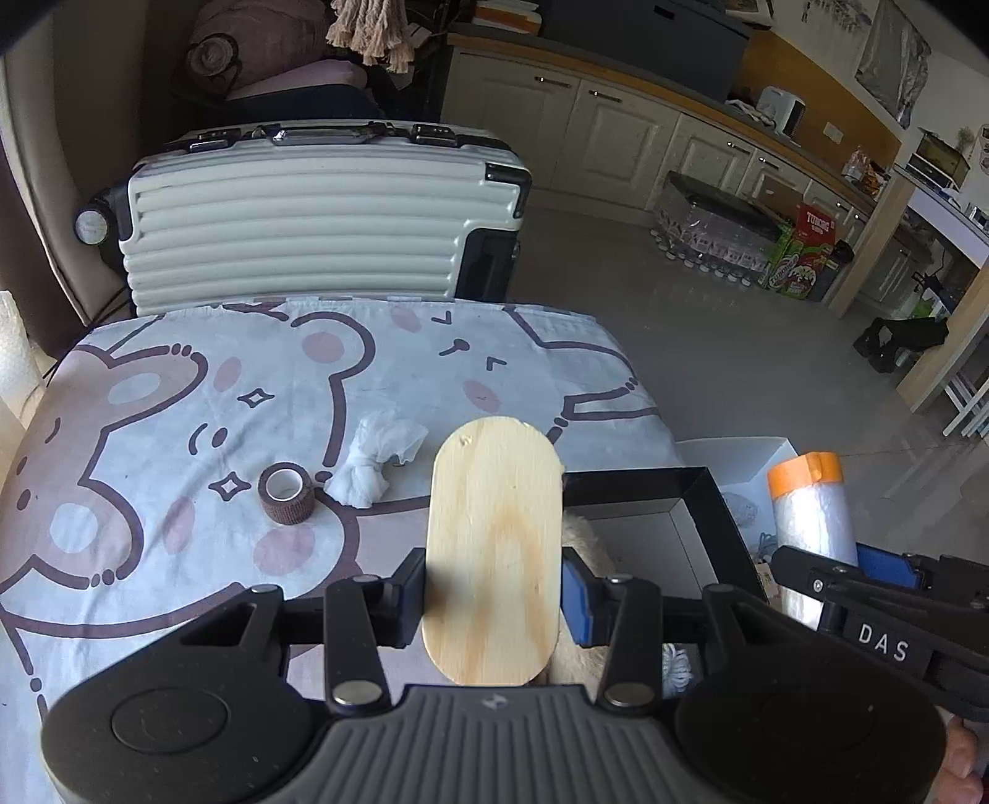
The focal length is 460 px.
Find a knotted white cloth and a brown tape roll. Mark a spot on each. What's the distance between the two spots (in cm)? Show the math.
Knotted white cloth: pixel (377, 458), depth ≈ 34.8 cm
Brown tape roll: pixel (285, 493), depth ≈ 33.3 cm
Difference across the image ≈ 7.8 cm
Depth difference = 34.8 − 33.3 = 1.5 cm
Total distance = √(difference across the image² + depth difference²) = √(7.8² + 1.5²) = 7.9 cm
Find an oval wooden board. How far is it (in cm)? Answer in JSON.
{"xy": [495, 545], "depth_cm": 14.2}
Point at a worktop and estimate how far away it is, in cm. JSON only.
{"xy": [186, 384], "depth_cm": 39.5}
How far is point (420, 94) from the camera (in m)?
0.943
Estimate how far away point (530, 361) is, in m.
0.514
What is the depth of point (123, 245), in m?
0.360
